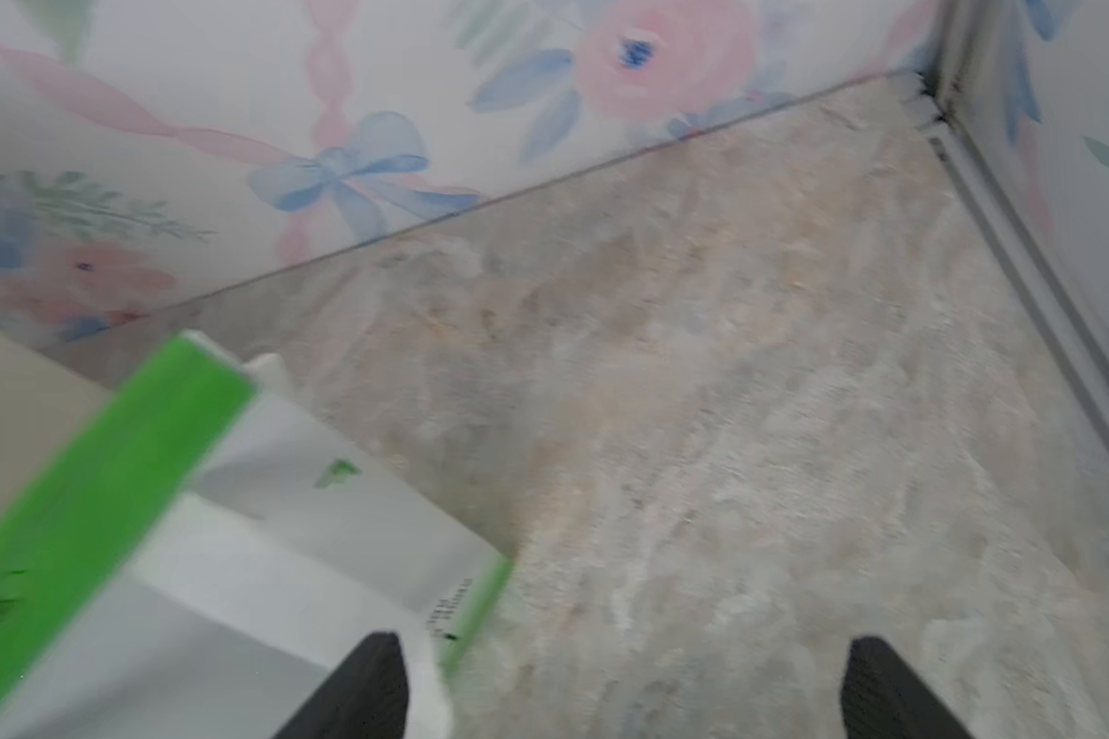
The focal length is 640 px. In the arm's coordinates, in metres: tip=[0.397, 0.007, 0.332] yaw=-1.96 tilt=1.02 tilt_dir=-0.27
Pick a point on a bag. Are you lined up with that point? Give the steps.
Bag: pixel (57, 572)
Where the gripper would land, going straight down: (745, 704)
Offset right in the image ≈ -0.181 m
Offset up in the image ≈ 0.025 m
Image right, in the arm's axes = (cos(yaw), sin(yaw)) = (cos(-1.96), sin(-1.96)) = (-0.379, -0.925)
Image up, in the arm's axes = (-sin(yaw), cos(yaw)) = (0.925, -0.379)
Move = offset right × image right + offset up × image up = -0.181 × (-0.379, -0.925) + 0.025 × (0.925, -0.379) = (0.092, 0.158) m
New position = tip + move = (0.397, 0.007) + (0.092, 0.158) = (0.489, 0.165) m
Distance to move = √(0.092² + 0.158²) = 0.183 m
Lined up (within 0.02 m)? 0.183 ≥ 0.02, so no
